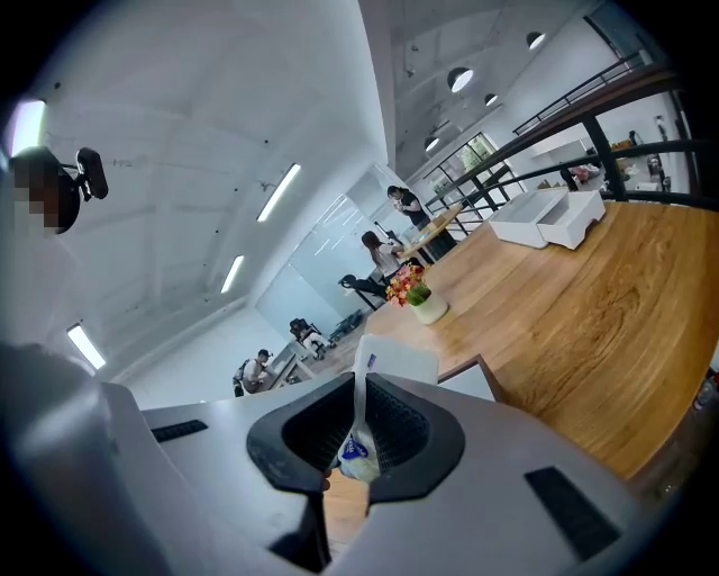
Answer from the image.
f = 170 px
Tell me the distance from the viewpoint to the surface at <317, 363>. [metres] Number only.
3.72

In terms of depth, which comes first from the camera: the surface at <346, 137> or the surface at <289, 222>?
surface at <346, 137>

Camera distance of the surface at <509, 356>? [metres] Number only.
0.24

